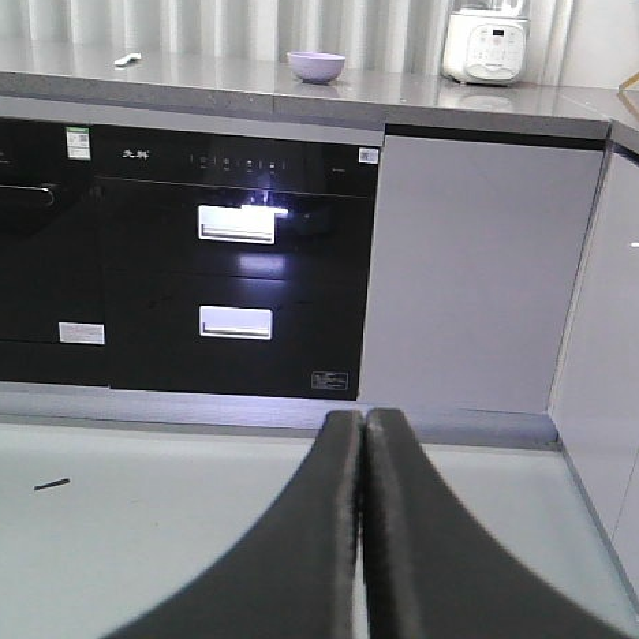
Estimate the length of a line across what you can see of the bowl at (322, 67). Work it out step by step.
True size ≈ 11.3 cm
Opposite edges: (291, 67), (342, 67)
Apparent size = 342 - 291 = 51 px
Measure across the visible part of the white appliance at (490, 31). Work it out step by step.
True size ≈ 20.6 cm
Opposite edges: (448, 27), (526, 36)
Apparent size = √((526 - 448)² + (36 - 27)²) = 79 px
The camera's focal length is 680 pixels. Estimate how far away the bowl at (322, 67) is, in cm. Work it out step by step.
Depth = focal length · true size / apparent size = 680 · 11.3 / 51 = 150.7 cm
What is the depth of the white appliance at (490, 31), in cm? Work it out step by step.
Depth = focal length · true size / apparent size = 680 · 20.6 / 79 = 177.3 cm
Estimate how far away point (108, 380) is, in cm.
162.9
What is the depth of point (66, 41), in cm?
193.9
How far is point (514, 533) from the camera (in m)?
1.437
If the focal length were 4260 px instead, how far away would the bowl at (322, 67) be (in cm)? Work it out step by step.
Depth = focal length · true size / apparent size = 4260 · 11.3 / 51 = 943.9 cm
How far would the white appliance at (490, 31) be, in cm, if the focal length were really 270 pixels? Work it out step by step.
Depth = focal length · true size / apparent size = 270 · 20.6 / 79 = 70.4 cm
